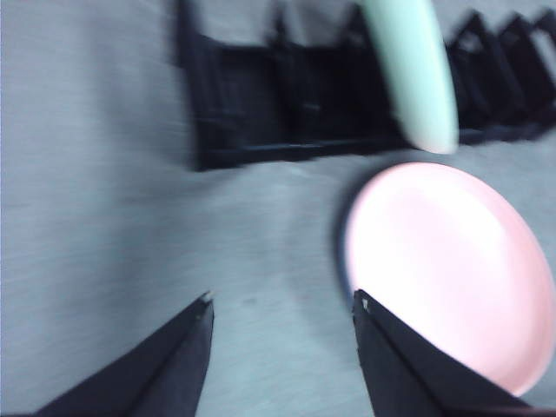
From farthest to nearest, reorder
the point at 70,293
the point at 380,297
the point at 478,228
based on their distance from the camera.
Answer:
the point at 478,228
the point at 380,297
the point at 70,293

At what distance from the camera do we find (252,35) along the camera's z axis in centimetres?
40.1

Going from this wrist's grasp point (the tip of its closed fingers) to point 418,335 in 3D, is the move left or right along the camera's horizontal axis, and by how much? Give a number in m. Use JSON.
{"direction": "right", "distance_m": 0.030}

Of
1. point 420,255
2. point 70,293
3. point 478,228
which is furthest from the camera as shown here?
point 478,228

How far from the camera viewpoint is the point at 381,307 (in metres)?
0.107

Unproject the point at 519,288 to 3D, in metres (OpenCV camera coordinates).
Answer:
(0.215, 0.073, 0.363)

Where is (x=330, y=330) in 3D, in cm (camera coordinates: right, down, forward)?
(3.7, 9.8, 31.8)

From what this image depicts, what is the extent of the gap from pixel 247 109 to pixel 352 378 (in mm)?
245

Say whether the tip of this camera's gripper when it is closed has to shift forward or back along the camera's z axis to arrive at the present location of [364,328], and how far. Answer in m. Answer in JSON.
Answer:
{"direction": "back", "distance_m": 0.017}

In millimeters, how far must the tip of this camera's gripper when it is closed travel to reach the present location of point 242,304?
191

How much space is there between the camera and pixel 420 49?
0.795ft

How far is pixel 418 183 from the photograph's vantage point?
375 millimetres

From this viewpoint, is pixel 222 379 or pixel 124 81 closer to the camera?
pixel 222 379

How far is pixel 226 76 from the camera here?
36.5 cm

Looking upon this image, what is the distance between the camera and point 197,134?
0.285 metres

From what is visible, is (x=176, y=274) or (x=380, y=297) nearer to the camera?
(x=176, y=274)

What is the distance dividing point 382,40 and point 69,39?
0.266m

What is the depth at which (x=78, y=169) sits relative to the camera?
0.307 m

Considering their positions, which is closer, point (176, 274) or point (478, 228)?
point (176, 274)

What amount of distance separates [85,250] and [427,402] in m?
0.276

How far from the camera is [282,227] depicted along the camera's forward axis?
0.337 meters

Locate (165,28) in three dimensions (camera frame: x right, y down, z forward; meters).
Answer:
(-0.112, -0.170, 0.373)

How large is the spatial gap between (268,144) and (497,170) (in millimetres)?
261

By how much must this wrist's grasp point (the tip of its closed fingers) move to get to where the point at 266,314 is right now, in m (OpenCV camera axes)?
(-0.015, 0.053, 0.185)

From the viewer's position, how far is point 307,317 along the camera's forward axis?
316mm

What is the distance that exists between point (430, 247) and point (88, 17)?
373mm

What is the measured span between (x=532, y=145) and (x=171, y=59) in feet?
1.325
